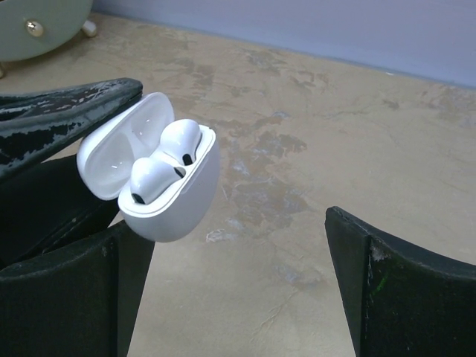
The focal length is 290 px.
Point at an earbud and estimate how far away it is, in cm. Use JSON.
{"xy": [181, 137], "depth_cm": 10.4}
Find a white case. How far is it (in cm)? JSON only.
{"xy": [108, 152], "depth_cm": 9.4}
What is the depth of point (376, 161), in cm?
35.8
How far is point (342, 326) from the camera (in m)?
0.261
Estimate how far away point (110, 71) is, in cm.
44.0
